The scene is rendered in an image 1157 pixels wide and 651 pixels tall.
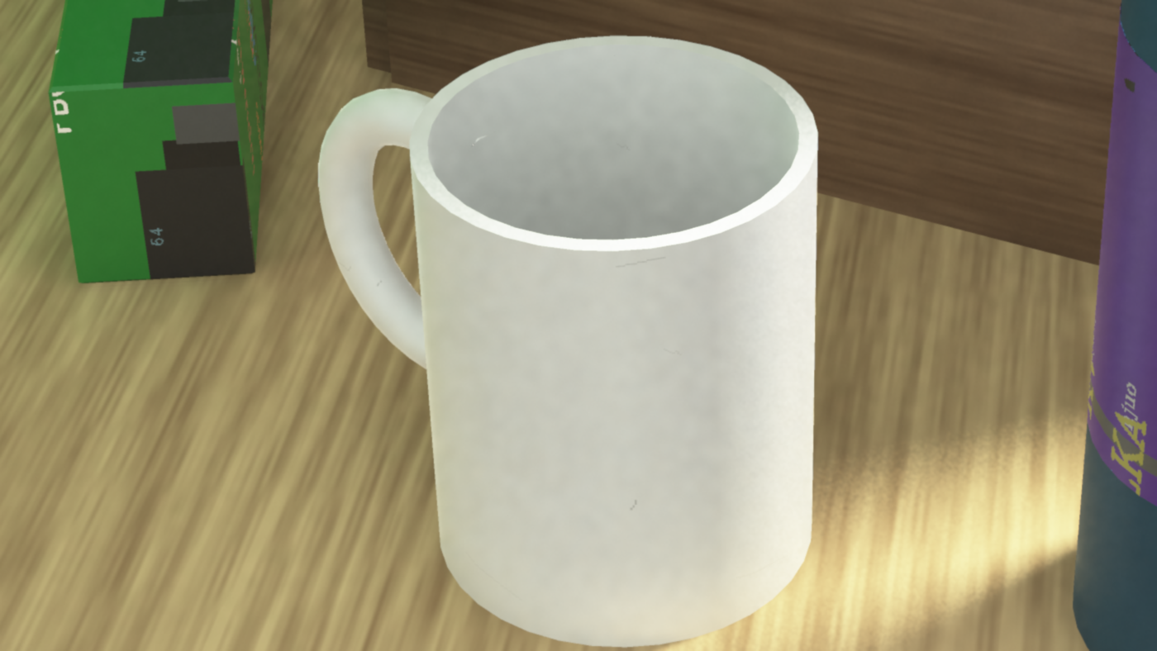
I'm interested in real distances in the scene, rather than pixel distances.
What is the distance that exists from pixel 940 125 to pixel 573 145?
0.105 metres

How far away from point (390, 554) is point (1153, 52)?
0.564 feet

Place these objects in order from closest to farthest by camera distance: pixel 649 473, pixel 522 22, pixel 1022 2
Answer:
1. pixel 649 473
2. pixel 1022 2
3. pixel 522 22

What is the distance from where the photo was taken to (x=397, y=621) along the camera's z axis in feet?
1.677

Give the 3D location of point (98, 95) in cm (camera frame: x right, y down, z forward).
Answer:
(-9.3, -4.5, 57.4)

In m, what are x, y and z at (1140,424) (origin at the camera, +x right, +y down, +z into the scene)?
(0.088, 0.015, 0.462)

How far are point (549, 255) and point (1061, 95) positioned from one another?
156 mm

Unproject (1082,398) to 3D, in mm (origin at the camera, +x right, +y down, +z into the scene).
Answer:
(95, 14, 557)

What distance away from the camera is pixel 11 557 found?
52.9 centimetres

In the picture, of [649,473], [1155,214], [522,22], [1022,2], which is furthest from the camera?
[522,22]

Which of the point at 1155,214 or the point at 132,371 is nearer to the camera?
the point at 1155,214

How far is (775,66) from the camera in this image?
606mm

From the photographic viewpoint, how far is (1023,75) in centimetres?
57.8

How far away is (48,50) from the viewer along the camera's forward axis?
2.226ft

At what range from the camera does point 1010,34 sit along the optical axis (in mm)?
574

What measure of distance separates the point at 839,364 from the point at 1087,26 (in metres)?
0.080

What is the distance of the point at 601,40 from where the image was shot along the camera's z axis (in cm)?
51.0

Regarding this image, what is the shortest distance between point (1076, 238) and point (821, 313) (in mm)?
55

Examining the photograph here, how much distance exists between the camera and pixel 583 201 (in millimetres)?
527

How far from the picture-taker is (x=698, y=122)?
1.685ft

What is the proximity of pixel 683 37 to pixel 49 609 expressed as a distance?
0.186 metres

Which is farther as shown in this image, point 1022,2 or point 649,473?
point 1022,2
